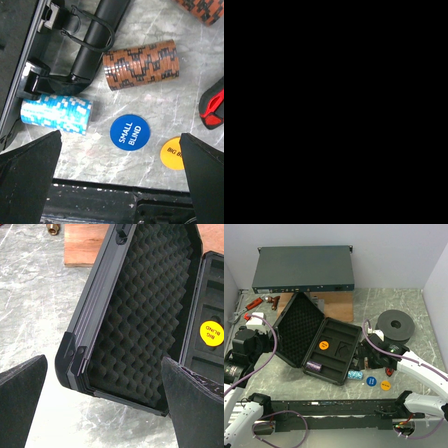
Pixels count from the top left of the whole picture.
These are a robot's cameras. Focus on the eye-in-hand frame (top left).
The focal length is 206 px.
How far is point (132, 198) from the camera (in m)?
0.29
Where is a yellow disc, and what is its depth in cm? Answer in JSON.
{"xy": [172, 153], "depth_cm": 26.1}
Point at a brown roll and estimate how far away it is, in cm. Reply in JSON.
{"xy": [142, 64], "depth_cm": 18.6}
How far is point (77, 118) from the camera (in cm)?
20.7
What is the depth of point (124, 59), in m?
0.19
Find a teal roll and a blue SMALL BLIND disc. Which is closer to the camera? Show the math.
Teal roll: pixel (56, 113), depth ≈ 20.5 cm
Blue SMALL BLIND disc: pixel (129, 132), depth ≈ 25.1 cm
Comparison: 20.5 < 25.1
Closer to the camera: teal roll
